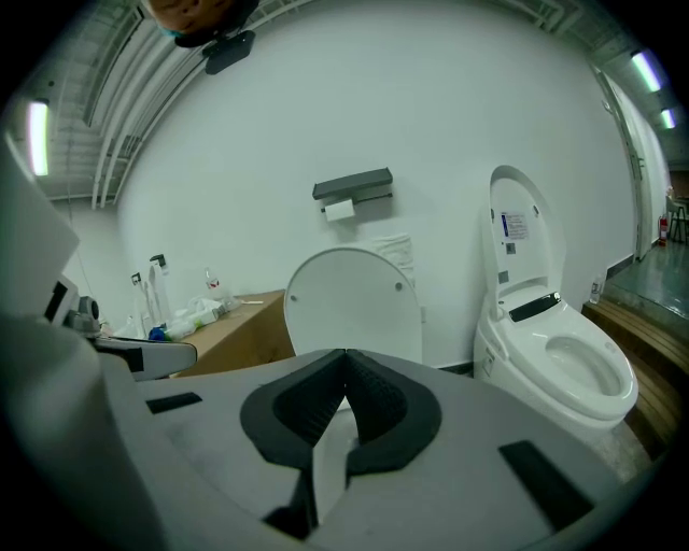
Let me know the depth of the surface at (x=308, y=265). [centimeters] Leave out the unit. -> 41.1
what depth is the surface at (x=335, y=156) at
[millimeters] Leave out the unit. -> 584
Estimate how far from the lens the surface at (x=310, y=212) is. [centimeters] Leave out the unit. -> 66.3
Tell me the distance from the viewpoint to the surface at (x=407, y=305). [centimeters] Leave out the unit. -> 36.4
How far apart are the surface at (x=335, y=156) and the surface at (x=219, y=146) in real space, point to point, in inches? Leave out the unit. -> 28.3
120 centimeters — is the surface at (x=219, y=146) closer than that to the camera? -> Yep.
